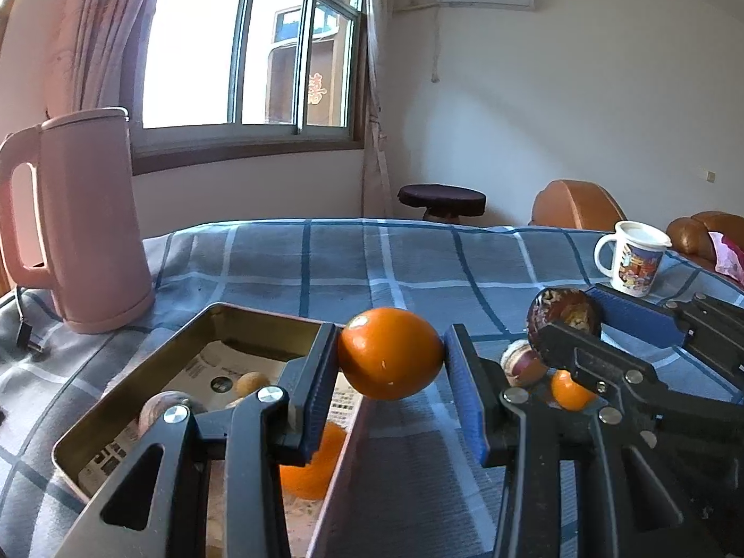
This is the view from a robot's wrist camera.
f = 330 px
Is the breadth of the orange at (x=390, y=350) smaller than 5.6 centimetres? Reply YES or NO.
YES
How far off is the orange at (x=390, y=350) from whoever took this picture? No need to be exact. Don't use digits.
Ten centimetres
